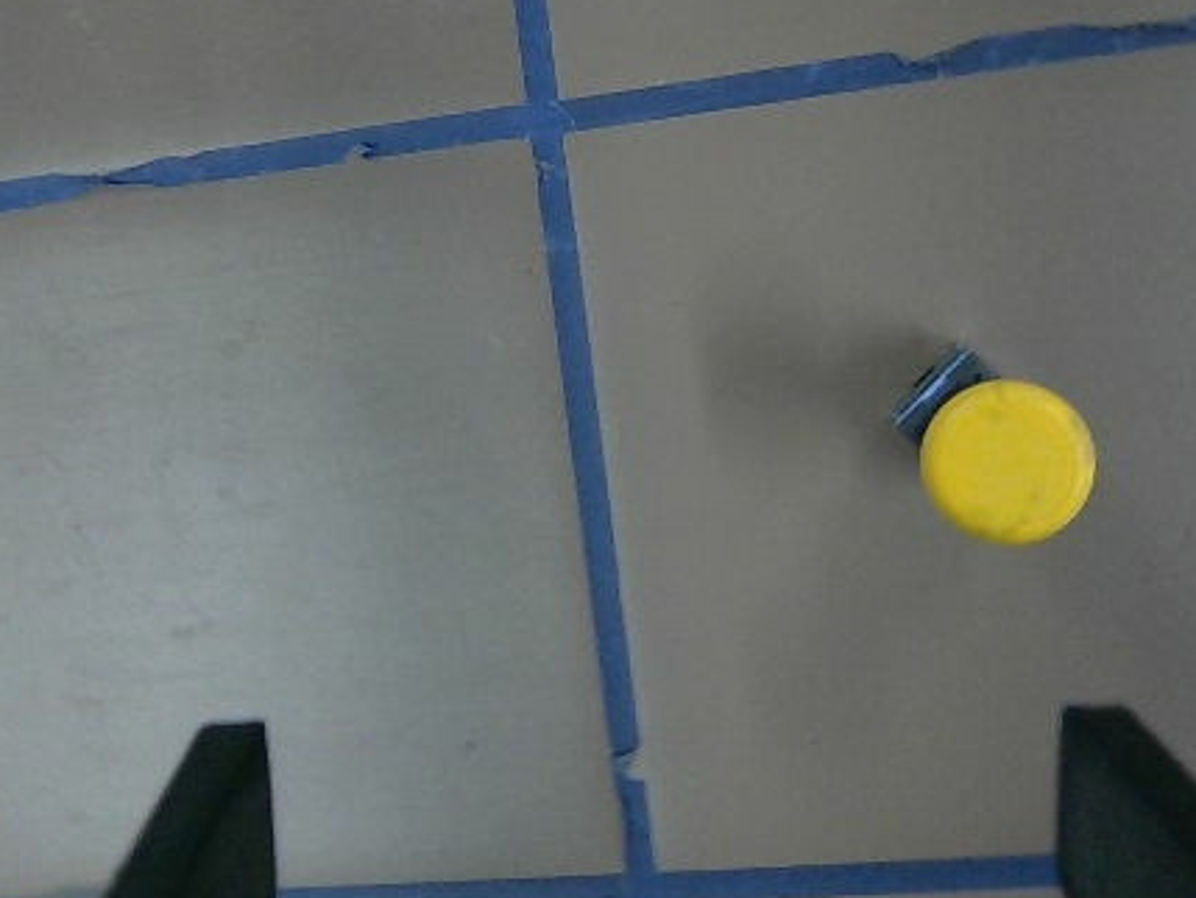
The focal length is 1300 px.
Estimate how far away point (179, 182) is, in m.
0.417
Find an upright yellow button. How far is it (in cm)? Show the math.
Pixel: (1002, 455)
Edges: (948, 516), (1042, 387)
Apparent span = sqrt((1042 - 948)^2 + (516 - 387)^2) = 160 px
Physical span: about 3.7 cm
Distance from the camera = focal length * physical span / apparent span = 1300 * 3.7 / 160 = 30.1 cm
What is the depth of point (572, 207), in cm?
39.5
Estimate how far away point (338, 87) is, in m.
0.406
